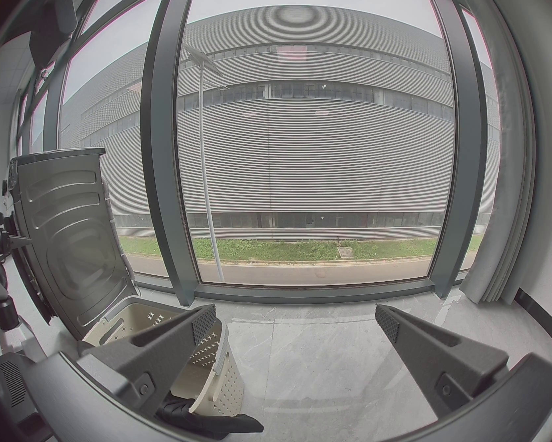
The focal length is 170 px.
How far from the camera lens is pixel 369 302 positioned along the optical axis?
48.2cm

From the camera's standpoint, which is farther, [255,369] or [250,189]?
[250,189]

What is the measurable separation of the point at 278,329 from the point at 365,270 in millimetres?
356

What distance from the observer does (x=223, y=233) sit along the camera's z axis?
1.878 ft

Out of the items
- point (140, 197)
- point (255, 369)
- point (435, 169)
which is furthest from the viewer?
point (140, 197)

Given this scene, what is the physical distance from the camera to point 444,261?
42.5cm

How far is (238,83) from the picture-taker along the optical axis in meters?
0.413

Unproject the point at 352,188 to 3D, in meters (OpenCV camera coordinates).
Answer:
(0.221, -0.096, 0.467)

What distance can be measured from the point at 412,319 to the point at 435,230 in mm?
653

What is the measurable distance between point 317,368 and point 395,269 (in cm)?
44.3

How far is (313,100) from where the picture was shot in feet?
1.347

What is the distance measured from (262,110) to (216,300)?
0.605 m

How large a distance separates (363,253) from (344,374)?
377 mm

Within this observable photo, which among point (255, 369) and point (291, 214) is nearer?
point (255, 369)

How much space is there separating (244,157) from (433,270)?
78.1cm

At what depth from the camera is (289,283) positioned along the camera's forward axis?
22.95 inches

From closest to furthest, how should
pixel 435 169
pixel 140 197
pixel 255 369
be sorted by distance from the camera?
pixel 255 369
pixel 435 169
pixel 140 197

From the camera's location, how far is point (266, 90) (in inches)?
16.40

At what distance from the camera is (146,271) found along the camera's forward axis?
0.613 m

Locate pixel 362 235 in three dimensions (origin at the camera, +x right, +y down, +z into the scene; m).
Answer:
(0.285, 0.049, 0.519)

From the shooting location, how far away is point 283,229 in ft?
1.785

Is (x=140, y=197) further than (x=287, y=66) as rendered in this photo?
Yes

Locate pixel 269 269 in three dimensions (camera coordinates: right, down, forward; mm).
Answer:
(-24, 171, 593)
